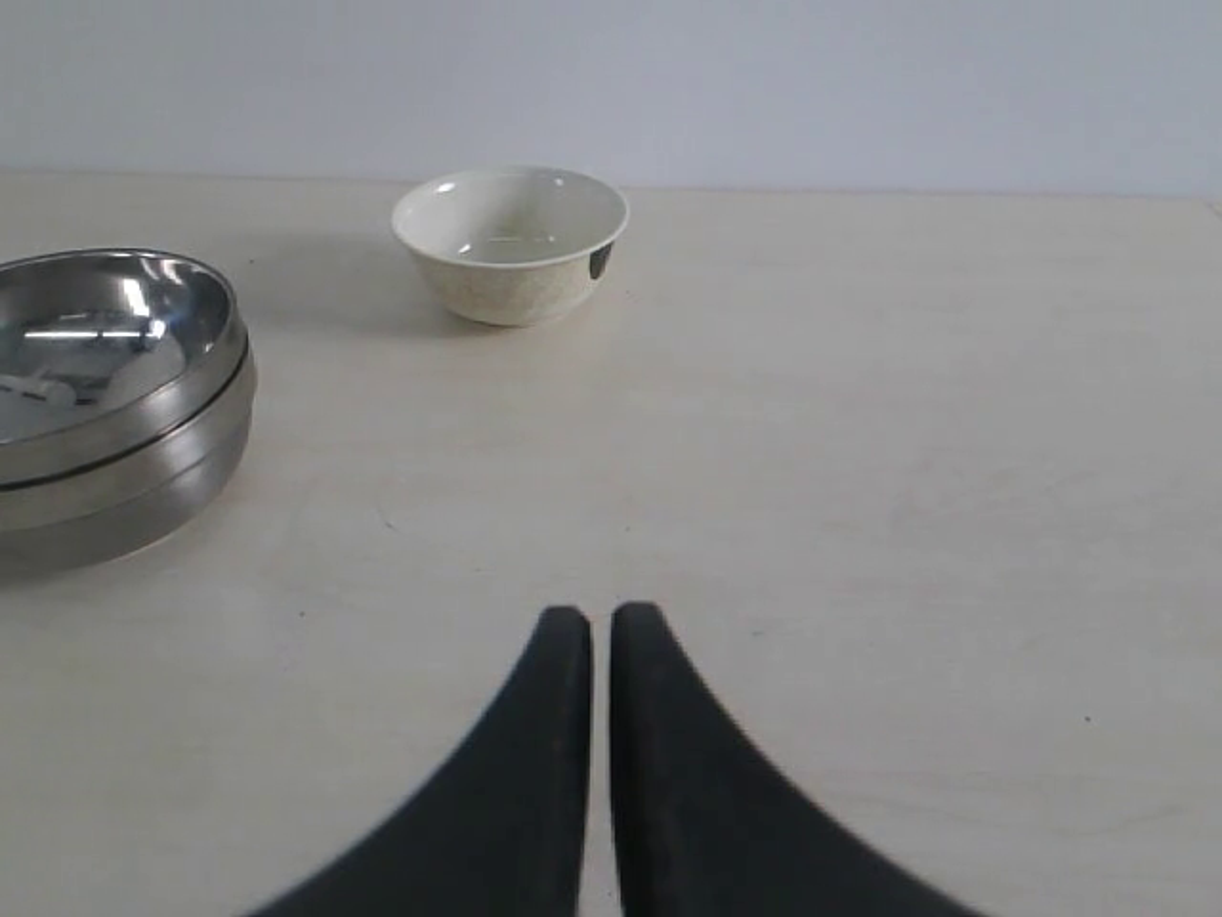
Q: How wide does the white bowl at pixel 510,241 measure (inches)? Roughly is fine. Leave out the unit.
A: 4
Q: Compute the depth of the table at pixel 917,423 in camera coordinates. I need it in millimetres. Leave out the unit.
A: 436
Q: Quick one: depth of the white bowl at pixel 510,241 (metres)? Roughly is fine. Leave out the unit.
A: 0.56
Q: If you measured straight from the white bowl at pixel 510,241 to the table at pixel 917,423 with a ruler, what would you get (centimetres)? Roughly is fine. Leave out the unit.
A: 26
